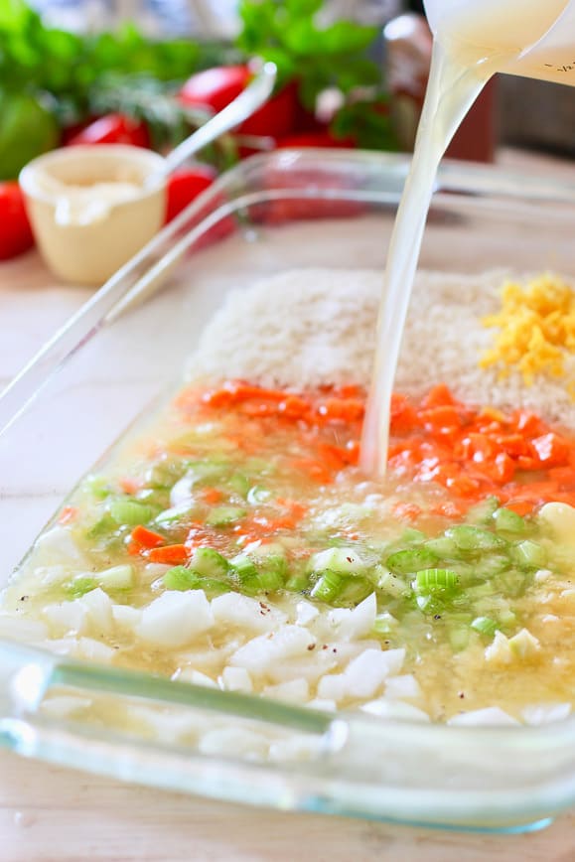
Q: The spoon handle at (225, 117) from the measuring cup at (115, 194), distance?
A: 7 cm
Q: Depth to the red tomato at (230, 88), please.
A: 75 cm
